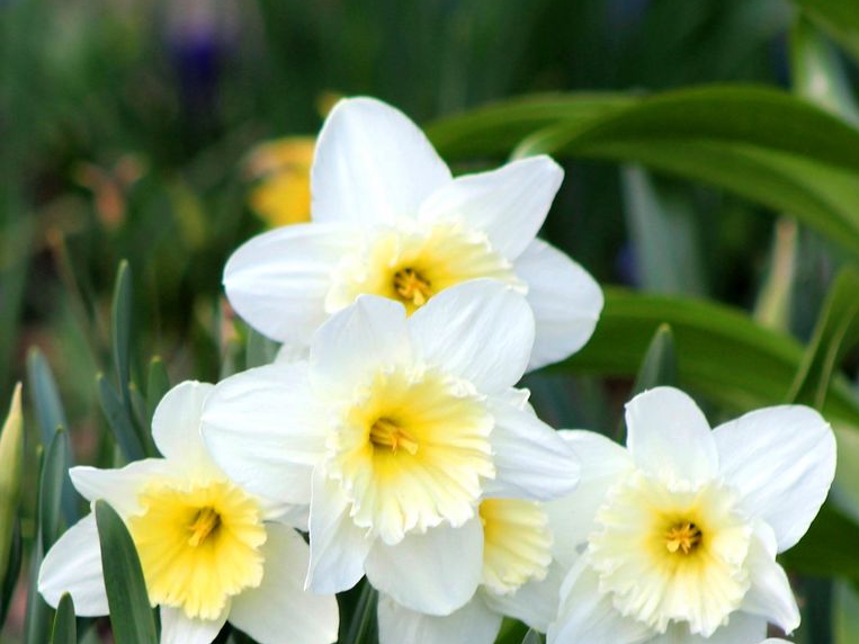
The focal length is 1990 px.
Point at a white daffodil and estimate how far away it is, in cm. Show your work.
Position in the image: (409, 236)
Edge pixels: (250, 240), (598, 287)
Span in pixels = sqrt((598 - 250)^2 + (287 - 240)^2) = 351 px
Actual span ≈ 8.9 cm
Distance = focal length * actual span / span in pixels = 1990 * 8.9 / 351 = 50.5 cm
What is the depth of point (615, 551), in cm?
47.4
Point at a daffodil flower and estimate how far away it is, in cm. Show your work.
Position in the image: (395, 439)
Edge pixels: (247, 486), (524, 402)
Span in pixels = sqrt((524 - 247)^2 + (486 - 402)^2) = 289 px
Actual span ≈ 6.7 cm
Distance = focal length * actual span / span in pixels = 1990 * 6.7 / 289 = 46.1 cm
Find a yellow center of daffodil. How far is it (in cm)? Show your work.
Position in the image: (417, 266)
Edge pixels: (331, 279), (507, 259)
Span in pixels = sqrt((507 - 331)^2 + (279 - 259)^2) = 177 px
Actual span ≈ 4.4 cm
Distance = focal length * actual span / span in pixels = 1990 * 4.4 / 177 = 49.5 cm
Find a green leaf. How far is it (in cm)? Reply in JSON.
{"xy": [736, 127], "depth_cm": 66.6}
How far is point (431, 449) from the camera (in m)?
0.460
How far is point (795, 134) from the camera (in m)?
0.669
